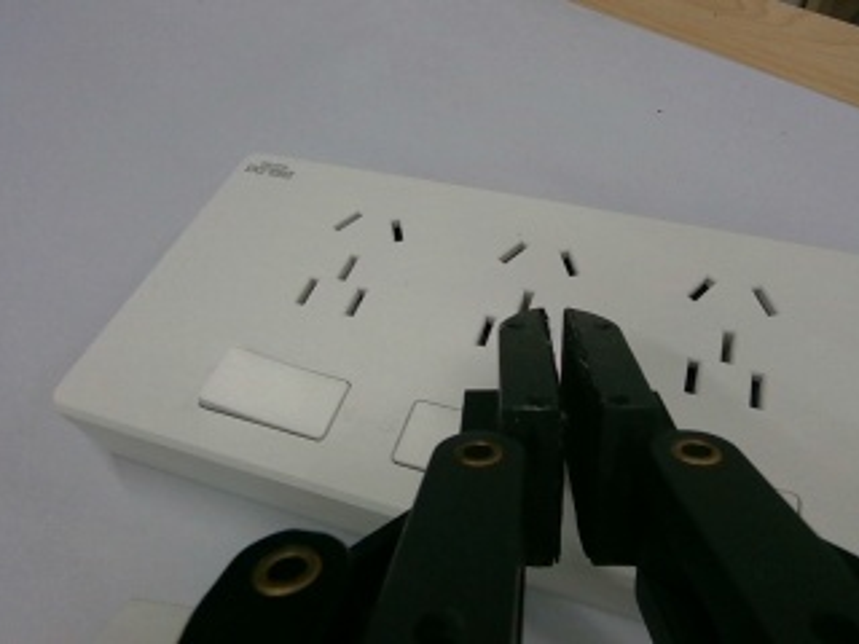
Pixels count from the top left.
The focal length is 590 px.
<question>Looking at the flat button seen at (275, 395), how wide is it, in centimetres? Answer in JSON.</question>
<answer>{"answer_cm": 1.4}</answer>
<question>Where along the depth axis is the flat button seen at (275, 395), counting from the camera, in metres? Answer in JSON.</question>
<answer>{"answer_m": 0.120}</answer>
